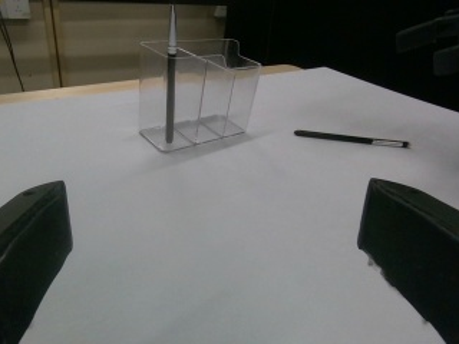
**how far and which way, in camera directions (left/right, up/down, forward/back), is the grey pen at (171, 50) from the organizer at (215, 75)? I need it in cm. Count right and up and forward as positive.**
[-4.3, +0.9, -4.1]

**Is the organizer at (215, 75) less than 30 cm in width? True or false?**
true

